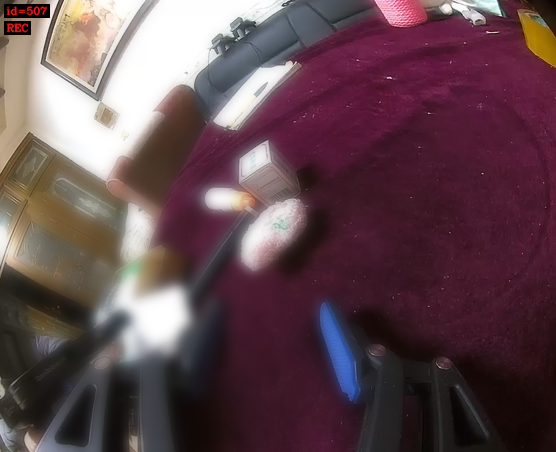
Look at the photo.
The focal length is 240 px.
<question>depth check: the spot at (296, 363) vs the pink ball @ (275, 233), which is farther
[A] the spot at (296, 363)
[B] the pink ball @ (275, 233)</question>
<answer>[B]</answer>
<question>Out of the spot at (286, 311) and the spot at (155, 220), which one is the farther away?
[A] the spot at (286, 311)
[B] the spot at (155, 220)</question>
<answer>[B]</answer>
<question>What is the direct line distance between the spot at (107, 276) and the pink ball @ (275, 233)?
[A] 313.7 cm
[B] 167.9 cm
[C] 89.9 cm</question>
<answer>[A]</answer>
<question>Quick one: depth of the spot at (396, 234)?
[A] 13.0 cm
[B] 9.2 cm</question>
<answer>[A]</answer>
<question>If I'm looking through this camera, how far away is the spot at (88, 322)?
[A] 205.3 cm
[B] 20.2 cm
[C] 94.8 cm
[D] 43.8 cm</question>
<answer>[A]</answer>
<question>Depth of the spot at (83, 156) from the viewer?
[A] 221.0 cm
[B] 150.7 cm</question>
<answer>[A]</answer>
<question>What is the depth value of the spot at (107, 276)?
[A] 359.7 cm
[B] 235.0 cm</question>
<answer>[B]</answer>
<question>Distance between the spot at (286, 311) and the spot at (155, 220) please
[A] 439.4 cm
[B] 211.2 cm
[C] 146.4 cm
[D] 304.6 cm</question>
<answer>[C]</answer>
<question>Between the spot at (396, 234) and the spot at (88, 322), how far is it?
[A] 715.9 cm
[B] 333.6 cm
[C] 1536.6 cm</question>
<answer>[B]</answer>
